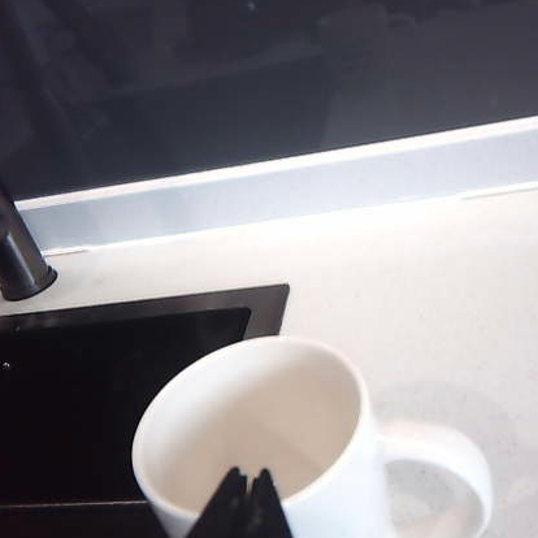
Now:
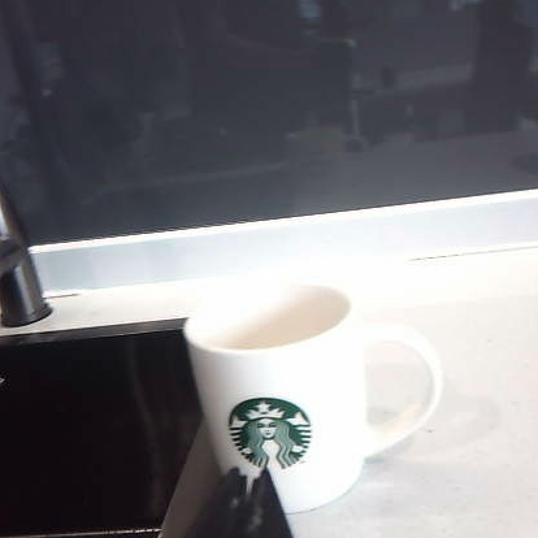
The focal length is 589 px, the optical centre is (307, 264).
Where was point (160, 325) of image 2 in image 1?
[168, 305]
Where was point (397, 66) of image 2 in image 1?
out of view
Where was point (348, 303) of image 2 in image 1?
[359, 392]
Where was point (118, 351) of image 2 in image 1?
[123, 338]
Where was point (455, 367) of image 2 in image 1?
[516, 392]
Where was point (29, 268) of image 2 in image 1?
[21, 232]
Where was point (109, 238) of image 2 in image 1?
[110, 187]
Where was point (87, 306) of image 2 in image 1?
[93, 270]
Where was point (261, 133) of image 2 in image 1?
[271, 49]
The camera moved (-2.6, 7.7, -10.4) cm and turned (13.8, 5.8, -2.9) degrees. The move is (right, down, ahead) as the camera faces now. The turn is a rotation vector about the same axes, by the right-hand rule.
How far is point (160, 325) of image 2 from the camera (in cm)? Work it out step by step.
Match in image 1: (168, 305)
Lens distortion: small
With the camera's turn undone = (168, 305) rotated by (-13.8, -5.8, 2.9) degrees = (89, 447)
Parallax in y = 447 - 325 = 122 px
Pixels from centre = 447 - 264 = 183 px
Depth = (focal length · move down - pixels from centre · move ahead) / parallax = (589 · 7.7 - 183 · (-10.4)) / 122 = (4535.3 - (-1903.2)) / 122 = 6438.5 / 122 = 52.8 cm
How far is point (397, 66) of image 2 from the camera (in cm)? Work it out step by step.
Match in image 1: out of view, so can't triangulate
Estimated depth ≈ 58.1 cm
